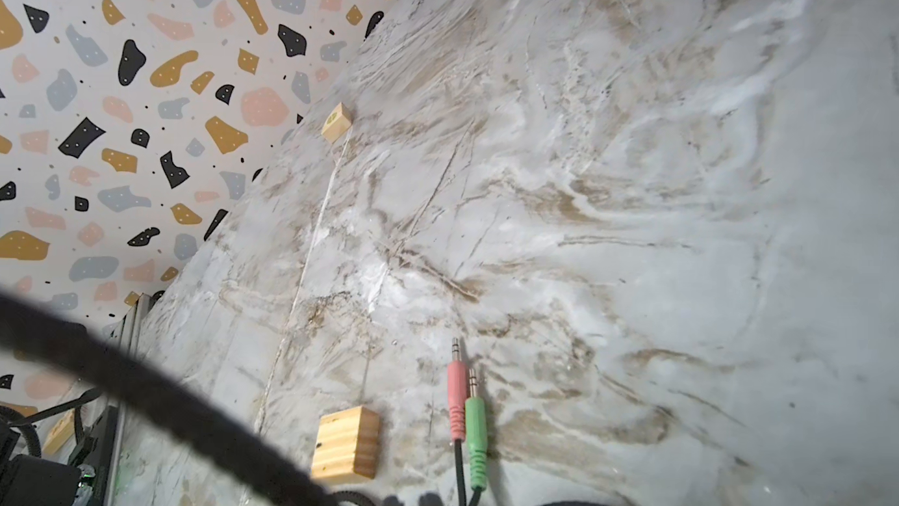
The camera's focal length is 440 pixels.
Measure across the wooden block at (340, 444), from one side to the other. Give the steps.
Physical size: about 3.3 cm
Edge pixels: (316, 441), (378, 450)
Apparent size = sqrt((378 - 316)^2 + (450 - 441)^2) = 63 px
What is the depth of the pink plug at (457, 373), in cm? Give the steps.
Physical size: about 4.6 cm
Edge pixels: (457, 338), (457, 439)
Apparent size = 439 - 338 = 101 px
Distance from the camera = focal length * physical size / apparent size = 440 * 4.6 / 101 = 20.0 cm
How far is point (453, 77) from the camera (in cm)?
35.6
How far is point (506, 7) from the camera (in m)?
0.35
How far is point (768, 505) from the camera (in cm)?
11.7
